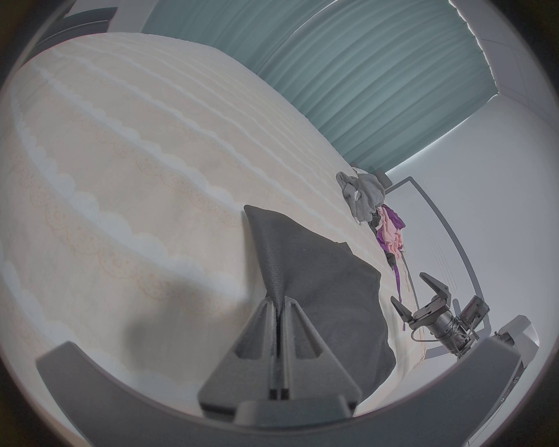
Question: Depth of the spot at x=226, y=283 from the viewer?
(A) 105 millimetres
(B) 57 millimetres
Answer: A

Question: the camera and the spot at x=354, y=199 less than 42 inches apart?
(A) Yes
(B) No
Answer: A

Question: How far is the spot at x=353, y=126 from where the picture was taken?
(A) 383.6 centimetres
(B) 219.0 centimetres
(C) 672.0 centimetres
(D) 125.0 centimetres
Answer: D

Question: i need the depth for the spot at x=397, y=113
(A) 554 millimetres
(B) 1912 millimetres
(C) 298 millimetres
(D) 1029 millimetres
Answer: D

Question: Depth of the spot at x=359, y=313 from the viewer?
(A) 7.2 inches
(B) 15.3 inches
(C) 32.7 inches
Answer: A

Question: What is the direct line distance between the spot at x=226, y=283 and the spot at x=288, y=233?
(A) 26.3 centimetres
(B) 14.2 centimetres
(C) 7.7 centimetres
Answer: C

